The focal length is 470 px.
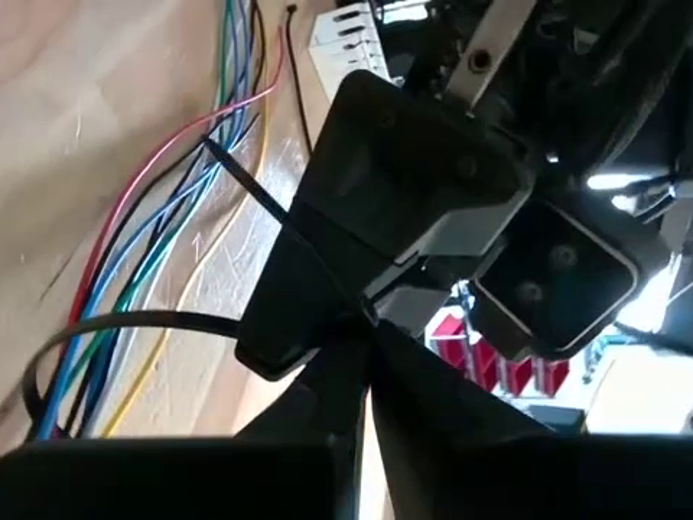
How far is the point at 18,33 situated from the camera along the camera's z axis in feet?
0.468

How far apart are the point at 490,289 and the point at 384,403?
0.109 metres

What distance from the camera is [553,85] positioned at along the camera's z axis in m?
0.139

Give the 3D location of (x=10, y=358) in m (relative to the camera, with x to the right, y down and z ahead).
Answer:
(-0.100, 0.029, 0.133)

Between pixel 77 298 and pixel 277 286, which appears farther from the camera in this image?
pixel 77 298

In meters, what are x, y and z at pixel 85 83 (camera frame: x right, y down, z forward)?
(-0.096, -0.065, 0.166)

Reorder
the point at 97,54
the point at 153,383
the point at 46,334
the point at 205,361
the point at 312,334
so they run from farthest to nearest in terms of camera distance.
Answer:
1. the point at 205,361
2. the point at 153,383
3. the point at 97,54
4. the point at 46,334
5. the point at 312,334

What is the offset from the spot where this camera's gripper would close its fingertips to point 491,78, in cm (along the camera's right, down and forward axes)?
(3.4, -7.0, 2.2)

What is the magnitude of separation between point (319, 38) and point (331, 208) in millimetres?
354

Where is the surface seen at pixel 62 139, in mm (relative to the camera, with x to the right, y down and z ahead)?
(-98, -41, 156)

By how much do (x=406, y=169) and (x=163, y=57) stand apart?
145 millimetres

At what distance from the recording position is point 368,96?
13.1 centimetres

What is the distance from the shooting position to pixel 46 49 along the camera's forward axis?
0.152 metres

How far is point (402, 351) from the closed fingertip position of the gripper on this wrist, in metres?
0.025

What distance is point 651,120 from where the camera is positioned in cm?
17.9

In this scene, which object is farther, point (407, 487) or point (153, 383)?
point (153, 383)

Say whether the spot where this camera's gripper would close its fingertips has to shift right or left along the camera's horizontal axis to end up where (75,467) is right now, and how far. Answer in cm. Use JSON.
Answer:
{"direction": "left", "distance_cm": 2.5}

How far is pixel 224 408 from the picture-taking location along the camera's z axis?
0.858 feet

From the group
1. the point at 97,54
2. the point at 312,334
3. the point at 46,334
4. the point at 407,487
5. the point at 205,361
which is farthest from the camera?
the point at 205,361

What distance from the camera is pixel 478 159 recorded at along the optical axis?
0.126 meters

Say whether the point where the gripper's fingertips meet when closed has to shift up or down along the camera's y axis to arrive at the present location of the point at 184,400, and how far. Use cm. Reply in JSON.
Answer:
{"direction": "down", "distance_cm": 5.0}

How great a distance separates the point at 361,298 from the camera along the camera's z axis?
110 mm

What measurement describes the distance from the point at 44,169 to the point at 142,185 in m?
0.046

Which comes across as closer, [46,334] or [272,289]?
[272,289]

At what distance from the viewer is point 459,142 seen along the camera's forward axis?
0.127 m

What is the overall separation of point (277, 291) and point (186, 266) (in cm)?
12.9

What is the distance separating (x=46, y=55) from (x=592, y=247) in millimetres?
195
